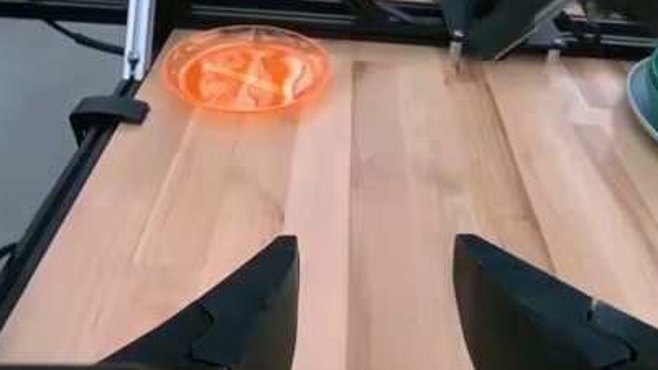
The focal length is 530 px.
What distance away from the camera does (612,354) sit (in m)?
0.06

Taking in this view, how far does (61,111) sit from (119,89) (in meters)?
1.48

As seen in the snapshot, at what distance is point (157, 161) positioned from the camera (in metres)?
0.41

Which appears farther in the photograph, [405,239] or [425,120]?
[425,120]

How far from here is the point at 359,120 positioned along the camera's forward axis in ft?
1.51

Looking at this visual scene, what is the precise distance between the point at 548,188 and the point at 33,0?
0.55m

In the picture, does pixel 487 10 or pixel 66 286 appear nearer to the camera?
pixel 66 286

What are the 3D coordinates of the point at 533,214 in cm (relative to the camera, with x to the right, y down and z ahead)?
(14.9, 2.1, 38.8)

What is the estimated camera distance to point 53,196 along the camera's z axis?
377 millimetres

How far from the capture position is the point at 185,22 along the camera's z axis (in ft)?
1.83

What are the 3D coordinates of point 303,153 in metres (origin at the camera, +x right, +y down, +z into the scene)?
(-0.020, -0.025, 0.425)

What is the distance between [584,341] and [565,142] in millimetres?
429

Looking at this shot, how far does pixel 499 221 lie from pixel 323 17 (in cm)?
30.4

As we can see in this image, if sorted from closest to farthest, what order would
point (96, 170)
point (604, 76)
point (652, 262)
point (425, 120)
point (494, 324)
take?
point (494, 324)
point (652, 262)
point (96, 170)
point (425, 120)
point (604, 76)

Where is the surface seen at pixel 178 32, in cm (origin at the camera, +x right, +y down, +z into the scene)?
(-15.8, -16.1, 55.6)

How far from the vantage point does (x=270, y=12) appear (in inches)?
22.40

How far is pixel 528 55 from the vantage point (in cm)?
56.3

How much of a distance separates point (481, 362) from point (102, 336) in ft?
0.85

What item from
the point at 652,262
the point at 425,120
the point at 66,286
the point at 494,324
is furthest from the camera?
the point at 425,120

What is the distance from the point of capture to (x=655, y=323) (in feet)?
1.06

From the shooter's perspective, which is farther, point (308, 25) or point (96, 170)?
point (308, 25)

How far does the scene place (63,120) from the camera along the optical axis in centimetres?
173.7

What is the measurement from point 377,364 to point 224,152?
0.21 m
